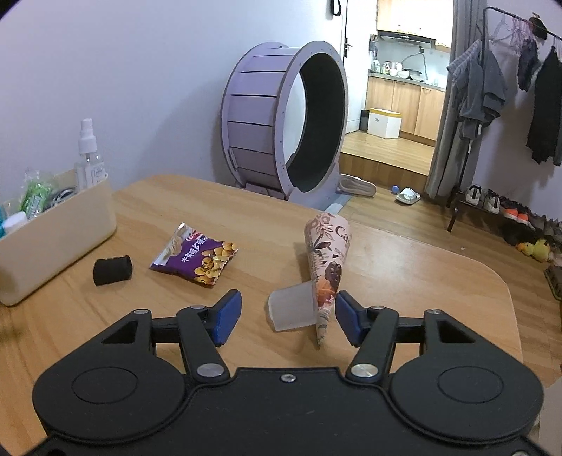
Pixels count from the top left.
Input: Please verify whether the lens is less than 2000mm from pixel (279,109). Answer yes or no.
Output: Yes
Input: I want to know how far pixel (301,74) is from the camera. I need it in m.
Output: ~1.360m
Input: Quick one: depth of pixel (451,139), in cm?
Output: ~138.4cm
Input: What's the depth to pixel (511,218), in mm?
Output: ~1153mm
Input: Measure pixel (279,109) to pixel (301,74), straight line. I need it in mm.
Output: ~704mm
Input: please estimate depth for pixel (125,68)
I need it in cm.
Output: ~64.2cm
